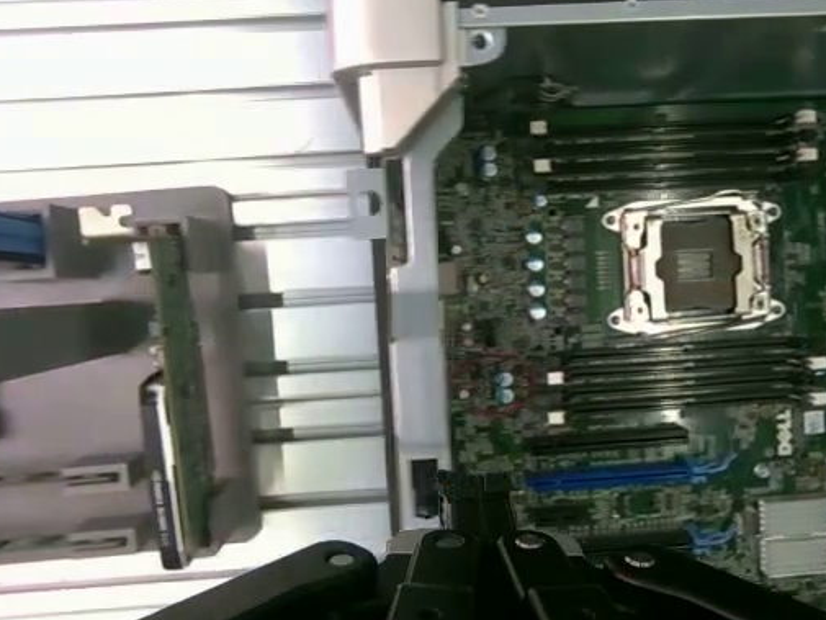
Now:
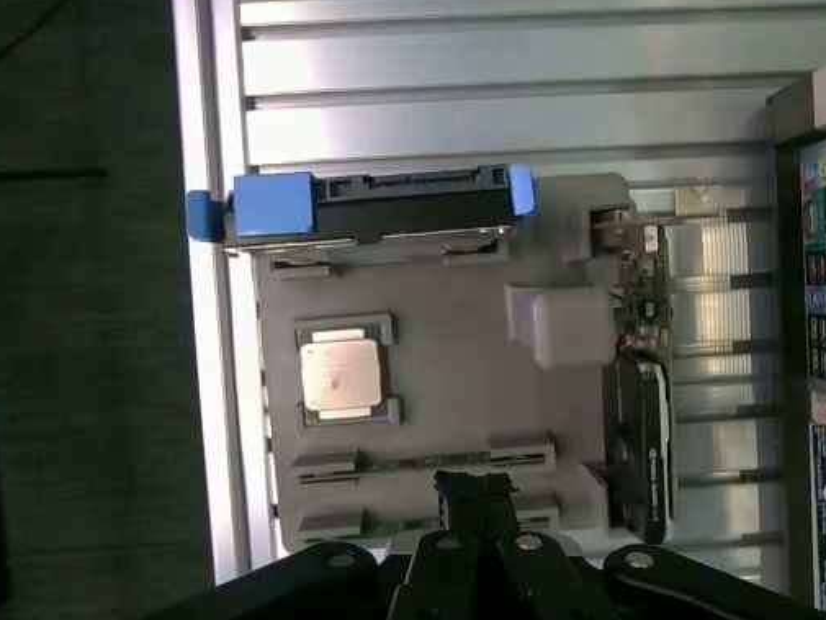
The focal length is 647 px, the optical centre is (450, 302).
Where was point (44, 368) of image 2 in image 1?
out of view
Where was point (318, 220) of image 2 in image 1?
out of view
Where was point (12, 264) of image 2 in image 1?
out of view
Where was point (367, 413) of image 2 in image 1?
out of view
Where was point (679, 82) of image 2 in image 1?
[289, 92]
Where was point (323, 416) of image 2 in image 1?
out of view
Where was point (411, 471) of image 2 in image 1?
[1, 489]
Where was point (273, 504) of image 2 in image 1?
out of view
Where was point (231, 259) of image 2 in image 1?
out of view
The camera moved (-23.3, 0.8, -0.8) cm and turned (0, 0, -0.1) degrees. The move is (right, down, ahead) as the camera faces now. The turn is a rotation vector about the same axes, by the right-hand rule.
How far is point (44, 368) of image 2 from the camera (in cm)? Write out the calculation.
Same point in image 1: out of view, so can't triangulate
Estimated depth ≈ 119.4 cm
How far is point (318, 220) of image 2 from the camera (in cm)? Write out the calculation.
Same point in image 1: out of view, so can't triangulate
Estimated depth ≈ 22.0 cm
